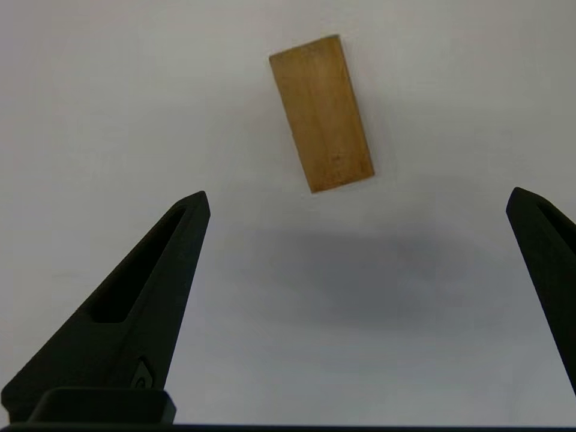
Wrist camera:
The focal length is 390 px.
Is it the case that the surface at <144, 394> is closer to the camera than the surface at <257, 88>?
yes
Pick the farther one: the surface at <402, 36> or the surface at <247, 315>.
the surface at <247, 315>
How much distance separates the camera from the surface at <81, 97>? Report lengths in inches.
8.2 inches
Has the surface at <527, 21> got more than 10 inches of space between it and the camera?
no
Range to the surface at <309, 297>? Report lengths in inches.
9.1 inches
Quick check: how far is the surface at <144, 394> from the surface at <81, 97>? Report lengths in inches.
7.4 inches
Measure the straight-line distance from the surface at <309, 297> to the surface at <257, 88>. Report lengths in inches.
4.8 inches
